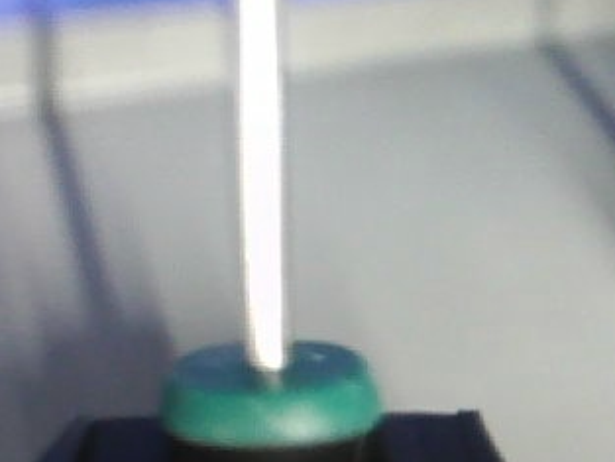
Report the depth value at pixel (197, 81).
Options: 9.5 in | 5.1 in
9.5 in

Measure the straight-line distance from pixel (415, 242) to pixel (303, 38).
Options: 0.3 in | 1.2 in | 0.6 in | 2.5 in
2.5 in

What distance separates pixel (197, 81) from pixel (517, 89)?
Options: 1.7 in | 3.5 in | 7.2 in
3.5 in

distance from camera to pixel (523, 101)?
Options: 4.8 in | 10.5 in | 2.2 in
10.5 in

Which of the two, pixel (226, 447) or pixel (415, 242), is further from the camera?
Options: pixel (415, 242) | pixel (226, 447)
pixel (415, 242)

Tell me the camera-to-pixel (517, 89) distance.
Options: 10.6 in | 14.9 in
10.6 in

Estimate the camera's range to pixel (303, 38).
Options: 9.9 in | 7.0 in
9.9 in

